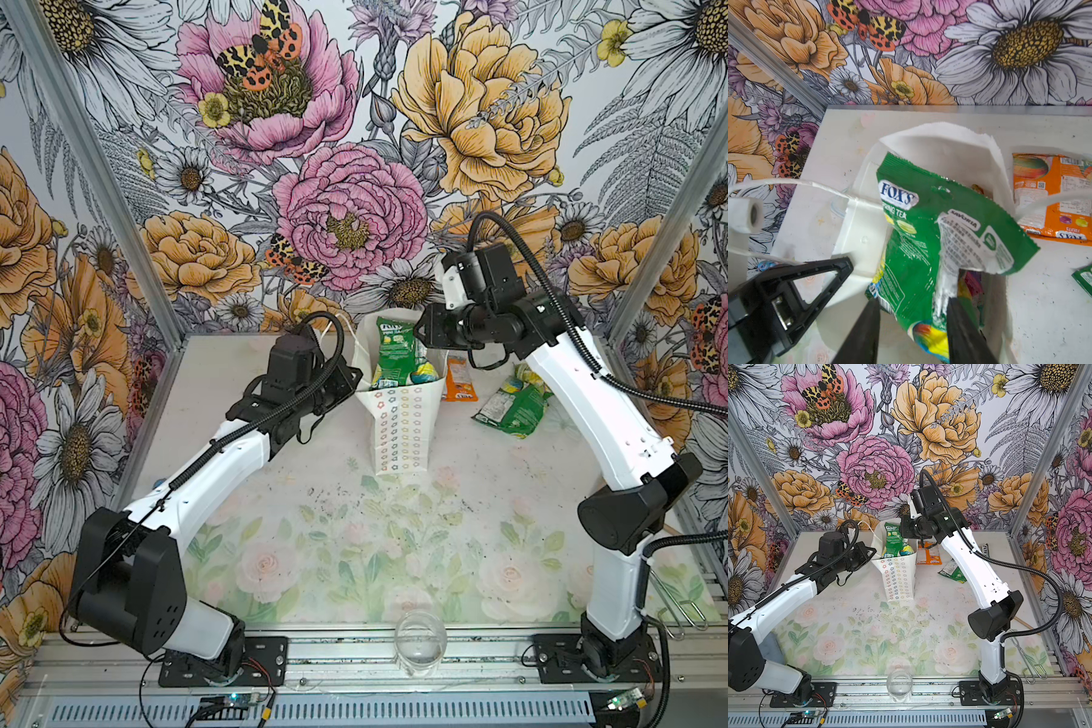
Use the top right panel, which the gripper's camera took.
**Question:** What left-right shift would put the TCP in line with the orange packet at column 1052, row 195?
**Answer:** My estimate is 0.242 meters right.

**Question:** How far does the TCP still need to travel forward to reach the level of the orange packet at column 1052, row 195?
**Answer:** Approximately 0.243 meters.

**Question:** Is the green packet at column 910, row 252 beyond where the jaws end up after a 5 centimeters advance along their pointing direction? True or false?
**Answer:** True.

